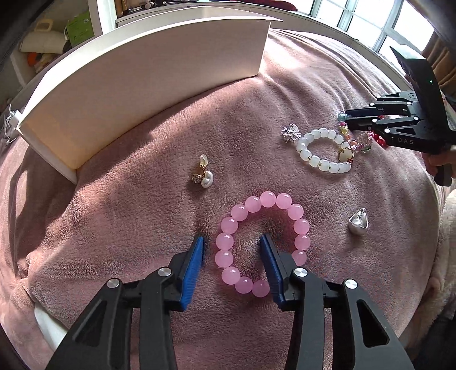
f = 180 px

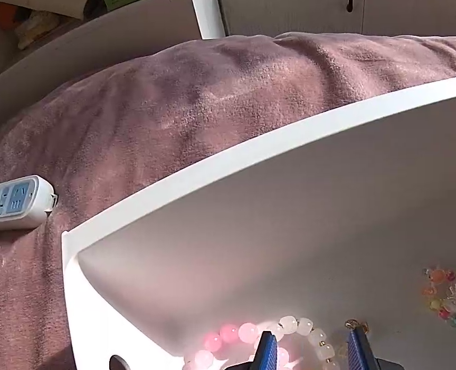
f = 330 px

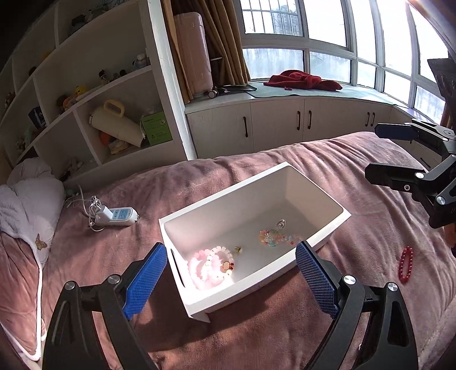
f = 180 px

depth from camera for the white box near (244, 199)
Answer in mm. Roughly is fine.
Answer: 352
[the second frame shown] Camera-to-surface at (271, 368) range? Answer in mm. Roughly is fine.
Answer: 99
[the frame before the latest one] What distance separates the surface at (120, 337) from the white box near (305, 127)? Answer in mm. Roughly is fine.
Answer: 129
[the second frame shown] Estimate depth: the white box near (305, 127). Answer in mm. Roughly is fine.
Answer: 134
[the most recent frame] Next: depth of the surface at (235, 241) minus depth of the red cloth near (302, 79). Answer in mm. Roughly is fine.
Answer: -659
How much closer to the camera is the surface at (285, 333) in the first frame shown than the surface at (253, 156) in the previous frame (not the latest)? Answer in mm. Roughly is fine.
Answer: 49
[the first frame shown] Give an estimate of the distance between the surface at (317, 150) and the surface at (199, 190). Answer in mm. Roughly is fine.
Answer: 118
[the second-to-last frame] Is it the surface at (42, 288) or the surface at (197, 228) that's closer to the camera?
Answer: surface at (197, 228)
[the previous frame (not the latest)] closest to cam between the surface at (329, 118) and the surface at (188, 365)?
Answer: surface at (329, 118)
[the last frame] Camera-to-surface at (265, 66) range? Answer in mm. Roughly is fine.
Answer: 1220
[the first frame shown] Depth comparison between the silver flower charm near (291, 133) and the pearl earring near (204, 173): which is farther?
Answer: silver flower charm
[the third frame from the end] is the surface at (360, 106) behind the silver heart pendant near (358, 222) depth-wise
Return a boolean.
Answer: True
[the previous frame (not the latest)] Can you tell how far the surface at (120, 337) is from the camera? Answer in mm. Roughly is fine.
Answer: 141
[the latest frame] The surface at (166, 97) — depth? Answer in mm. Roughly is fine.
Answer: 488
